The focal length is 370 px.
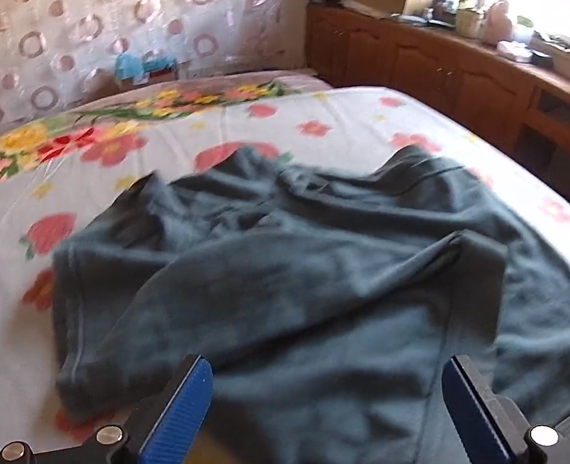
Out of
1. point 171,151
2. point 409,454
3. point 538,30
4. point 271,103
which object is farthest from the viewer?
point 538,30

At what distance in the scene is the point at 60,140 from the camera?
954mm

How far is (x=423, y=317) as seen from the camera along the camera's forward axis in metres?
0.18

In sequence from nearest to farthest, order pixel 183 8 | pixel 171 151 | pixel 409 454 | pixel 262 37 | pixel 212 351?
pixel 409 454 < pixel 212 351 < pixel 171 151 < pixel 183 8 < pixel 262 37

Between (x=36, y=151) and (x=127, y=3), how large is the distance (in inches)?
43.25

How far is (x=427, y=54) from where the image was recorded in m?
1.37

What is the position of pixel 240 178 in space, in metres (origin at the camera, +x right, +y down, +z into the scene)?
(-0.033, -0.040, 0.275)

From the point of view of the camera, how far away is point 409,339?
173 millimetres

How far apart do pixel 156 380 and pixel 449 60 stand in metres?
1.54

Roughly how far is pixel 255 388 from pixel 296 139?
0.25 meters

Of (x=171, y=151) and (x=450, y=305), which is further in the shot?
(x=171, y=151)

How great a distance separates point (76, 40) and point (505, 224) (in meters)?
2.00

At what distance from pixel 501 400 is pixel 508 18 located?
1.72 meters

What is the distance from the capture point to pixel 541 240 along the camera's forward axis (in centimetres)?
24.0

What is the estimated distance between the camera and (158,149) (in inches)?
12.90

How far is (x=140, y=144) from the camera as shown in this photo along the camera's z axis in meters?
0.34

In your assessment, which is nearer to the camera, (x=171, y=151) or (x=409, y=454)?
(x=409, y=454)

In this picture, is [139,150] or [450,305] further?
[139,150]

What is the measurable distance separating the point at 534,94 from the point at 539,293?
1.17 m

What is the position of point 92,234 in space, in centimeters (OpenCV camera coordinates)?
(-13.2, -0.1, 23.1)

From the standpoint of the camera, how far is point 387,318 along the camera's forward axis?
18.1cm

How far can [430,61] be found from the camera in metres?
1.37

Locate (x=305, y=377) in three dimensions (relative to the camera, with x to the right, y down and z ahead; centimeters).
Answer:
(0.8, 6.4, 15.5)
